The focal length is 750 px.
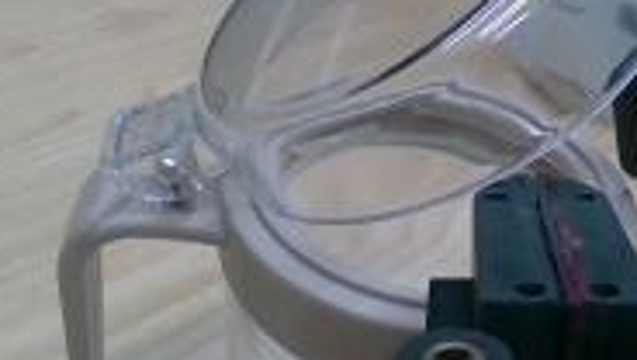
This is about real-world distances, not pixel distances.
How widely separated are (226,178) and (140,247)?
143 mm

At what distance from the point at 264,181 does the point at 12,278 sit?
158mm

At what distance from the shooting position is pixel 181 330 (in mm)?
231

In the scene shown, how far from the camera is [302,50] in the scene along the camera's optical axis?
0.360 feet

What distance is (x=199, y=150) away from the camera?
12.7 centimetres

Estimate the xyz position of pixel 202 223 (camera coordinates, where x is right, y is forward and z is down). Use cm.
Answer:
(-1.8, 12.7, 0.7)

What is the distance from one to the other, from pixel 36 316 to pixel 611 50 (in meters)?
0.187

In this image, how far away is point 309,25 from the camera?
0.111 m

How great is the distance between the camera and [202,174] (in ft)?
0.416

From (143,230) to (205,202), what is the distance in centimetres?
1.2

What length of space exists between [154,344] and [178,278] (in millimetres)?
27

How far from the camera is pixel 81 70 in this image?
346mm

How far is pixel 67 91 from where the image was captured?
1.087 feet

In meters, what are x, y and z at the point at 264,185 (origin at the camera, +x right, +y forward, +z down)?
(-0.007, 0.115, 0.001)

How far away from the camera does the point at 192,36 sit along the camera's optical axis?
37.9cm

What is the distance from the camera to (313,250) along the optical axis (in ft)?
0.358

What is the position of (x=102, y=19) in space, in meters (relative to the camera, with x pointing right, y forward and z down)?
(-0.100, 0.386, -0.077)
